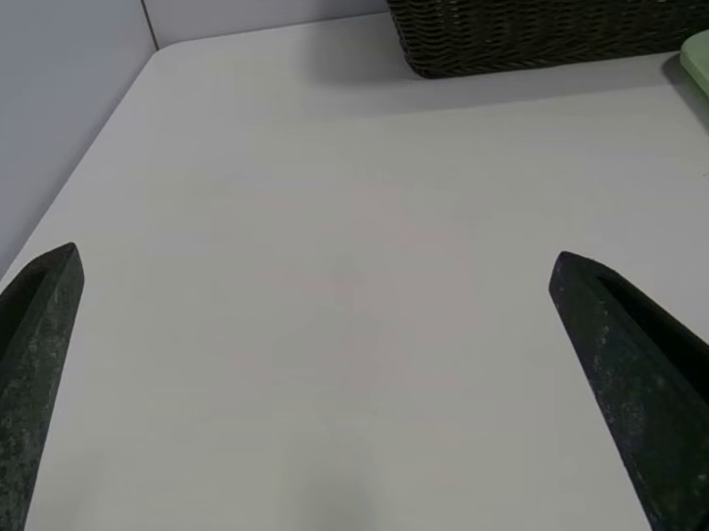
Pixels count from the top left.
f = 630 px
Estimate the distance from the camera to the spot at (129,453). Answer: 255mm.
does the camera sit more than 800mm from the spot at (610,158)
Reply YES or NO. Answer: NO.
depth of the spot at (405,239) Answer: 345mm.
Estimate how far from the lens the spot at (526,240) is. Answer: 332mm.
